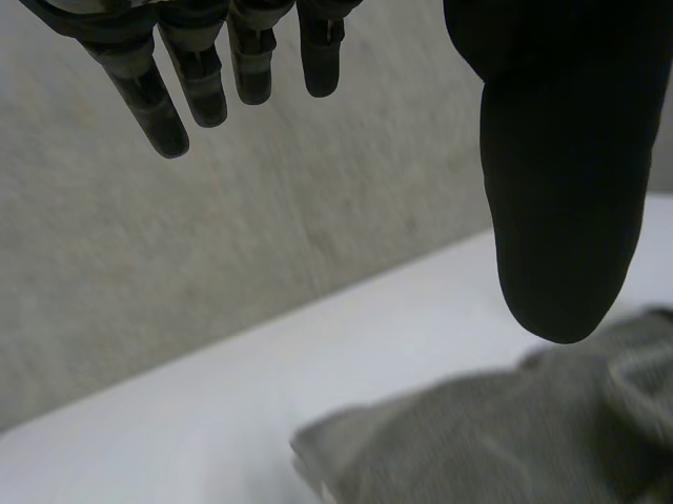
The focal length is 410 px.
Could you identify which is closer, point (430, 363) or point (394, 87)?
point (430, 363)

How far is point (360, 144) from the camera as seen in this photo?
0.729m

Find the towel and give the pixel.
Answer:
(494, 442)

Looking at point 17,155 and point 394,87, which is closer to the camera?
point 17,155

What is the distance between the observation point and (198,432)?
0.513 meters

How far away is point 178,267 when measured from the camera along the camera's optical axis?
65.8cm

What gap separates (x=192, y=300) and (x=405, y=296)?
13.80 inches

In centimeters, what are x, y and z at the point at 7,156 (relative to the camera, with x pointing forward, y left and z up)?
(55.2, 44.5, 13.3)

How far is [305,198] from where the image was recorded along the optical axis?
712mm

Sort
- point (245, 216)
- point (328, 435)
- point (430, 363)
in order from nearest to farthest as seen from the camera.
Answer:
point (328, 435)
point (430, 363)
point (245, 216)

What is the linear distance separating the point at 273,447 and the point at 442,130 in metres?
0.619

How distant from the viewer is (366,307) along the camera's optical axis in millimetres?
688

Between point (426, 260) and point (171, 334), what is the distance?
473 millimetres

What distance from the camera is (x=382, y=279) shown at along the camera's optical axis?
0.764m

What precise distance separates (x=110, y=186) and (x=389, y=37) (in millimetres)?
518

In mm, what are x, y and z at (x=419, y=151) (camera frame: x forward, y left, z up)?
(774, -153, 195)

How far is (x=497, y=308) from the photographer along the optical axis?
0.594m

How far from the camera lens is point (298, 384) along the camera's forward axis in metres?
0.549
